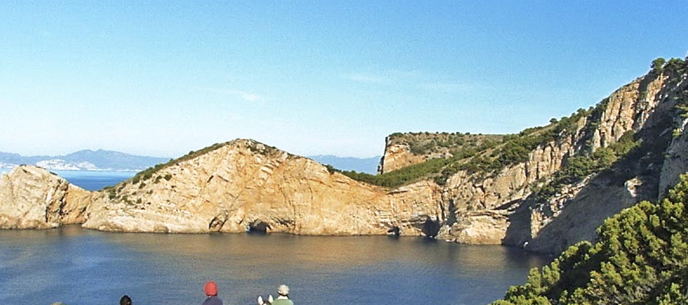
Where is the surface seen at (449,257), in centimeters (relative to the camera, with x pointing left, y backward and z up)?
(-1020, -7031, -1078)

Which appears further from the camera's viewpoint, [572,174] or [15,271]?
[572,174]

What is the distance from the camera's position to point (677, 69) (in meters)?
69.3

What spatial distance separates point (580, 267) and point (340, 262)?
137ft

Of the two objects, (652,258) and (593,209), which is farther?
(593,209)

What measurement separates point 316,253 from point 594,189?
27743mm

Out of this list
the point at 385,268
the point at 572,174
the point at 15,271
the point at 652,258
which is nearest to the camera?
the point at 652,258

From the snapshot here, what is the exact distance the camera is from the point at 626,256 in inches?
862

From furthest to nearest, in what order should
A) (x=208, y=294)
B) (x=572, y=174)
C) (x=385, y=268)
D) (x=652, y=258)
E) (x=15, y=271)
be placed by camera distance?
(x=572, y=174) > (x=385, y=268) > (x=15, y=271) > (x=652, y=258) > (x=208, y=294)

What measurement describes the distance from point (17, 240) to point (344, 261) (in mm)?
37166

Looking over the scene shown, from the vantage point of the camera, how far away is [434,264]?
6486 centimetres

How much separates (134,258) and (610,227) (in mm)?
47397

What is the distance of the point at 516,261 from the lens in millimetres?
69158

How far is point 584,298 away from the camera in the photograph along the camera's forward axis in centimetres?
2090

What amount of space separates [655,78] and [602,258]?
177 ft

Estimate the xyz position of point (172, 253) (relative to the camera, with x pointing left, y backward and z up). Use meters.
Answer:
(17.67, -66.27, -10.36)

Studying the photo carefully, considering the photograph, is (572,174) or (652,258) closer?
(652,258)

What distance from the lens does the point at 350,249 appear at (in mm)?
74928

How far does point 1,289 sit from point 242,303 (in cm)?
1773

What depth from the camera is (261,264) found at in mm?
62551

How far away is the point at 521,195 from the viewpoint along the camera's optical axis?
81.6 m

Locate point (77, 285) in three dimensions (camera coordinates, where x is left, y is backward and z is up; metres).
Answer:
(20.14, -47.34, -10.03)

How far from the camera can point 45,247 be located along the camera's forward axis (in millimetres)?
66303
